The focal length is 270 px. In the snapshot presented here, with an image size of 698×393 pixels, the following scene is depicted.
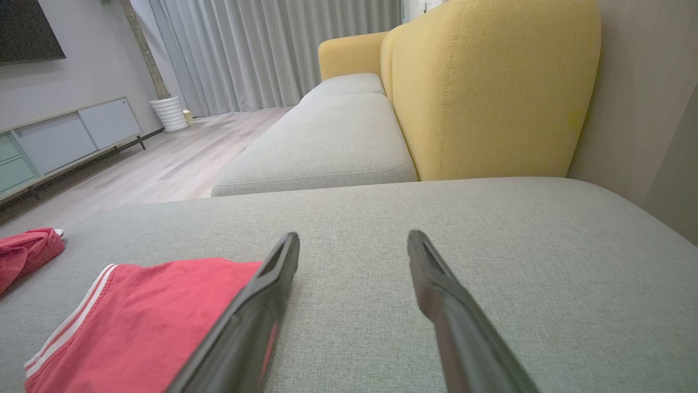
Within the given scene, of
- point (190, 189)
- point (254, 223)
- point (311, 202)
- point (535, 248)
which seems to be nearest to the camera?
point (535, 248)

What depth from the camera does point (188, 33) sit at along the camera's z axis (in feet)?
10.951

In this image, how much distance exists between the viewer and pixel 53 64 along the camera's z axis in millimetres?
2104

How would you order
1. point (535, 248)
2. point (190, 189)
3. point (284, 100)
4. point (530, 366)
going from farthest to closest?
point (284, 100), point (190, 189), point (535, 248), point (530, 366)

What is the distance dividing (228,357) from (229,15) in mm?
4297

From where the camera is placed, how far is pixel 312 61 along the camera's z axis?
3457mm

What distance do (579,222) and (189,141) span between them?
123.82 inches

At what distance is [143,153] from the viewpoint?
2500 mm

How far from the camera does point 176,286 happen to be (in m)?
0.277

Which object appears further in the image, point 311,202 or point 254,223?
point 311,202

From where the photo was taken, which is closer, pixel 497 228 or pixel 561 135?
pixel 497 228

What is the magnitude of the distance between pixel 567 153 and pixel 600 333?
0.481 meters

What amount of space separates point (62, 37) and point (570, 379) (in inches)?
147.09

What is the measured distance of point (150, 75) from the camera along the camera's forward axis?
3.076 m

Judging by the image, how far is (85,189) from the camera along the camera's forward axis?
1.877 meters

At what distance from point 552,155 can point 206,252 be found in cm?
67.7

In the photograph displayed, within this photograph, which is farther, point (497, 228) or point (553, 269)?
point (497, 228)

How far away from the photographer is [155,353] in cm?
22.5

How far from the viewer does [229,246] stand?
0.371m

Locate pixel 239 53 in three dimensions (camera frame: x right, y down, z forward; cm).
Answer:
(-142.2, -213.5, 343.5)

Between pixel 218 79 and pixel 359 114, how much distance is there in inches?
137.80

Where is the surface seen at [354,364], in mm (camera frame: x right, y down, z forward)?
(4, 123, 225)

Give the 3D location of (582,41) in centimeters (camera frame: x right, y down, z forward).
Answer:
(41.0, -31.0, 44.8)
